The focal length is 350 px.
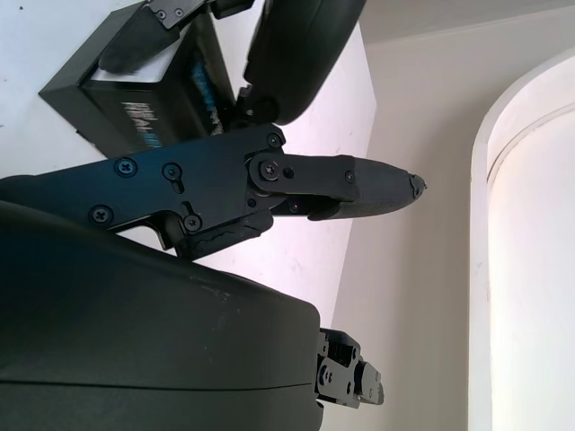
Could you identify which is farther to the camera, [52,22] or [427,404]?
[427,404]

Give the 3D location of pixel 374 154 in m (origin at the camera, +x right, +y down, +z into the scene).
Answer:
(0.222, -0.173, 0.994)

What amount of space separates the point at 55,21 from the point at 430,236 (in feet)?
2.662

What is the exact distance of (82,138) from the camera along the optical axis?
0.758 ft

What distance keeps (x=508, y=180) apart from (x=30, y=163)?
95.4 centimetres

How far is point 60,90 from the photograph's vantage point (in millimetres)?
196

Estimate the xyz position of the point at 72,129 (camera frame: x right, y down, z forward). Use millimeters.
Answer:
(-143, -56, 225)

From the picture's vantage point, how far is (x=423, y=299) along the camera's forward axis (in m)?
0.785

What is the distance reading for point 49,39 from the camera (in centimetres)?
20.6

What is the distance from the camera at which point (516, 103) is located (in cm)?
85.5

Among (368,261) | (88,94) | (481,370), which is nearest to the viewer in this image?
(88,94)

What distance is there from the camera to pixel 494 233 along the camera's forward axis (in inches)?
31.96

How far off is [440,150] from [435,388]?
0.579 meters

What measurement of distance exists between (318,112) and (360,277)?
16.67 inches

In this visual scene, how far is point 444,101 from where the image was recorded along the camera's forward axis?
39.37 inches

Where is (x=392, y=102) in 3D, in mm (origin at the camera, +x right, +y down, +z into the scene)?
(293, -343, 1063)

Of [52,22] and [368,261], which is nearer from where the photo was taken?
[52,22]

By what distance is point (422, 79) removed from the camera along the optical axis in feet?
3.493

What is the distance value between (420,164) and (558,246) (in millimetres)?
360

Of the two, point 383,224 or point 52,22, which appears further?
point 383,224

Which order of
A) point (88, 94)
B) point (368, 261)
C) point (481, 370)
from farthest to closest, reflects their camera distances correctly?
1. point (368, 261)
2. point (481, 370)
3. point (88, 94)

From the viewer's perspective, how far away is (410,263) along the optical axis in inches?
32.84

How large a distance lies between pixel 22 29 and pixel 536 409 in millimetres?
842
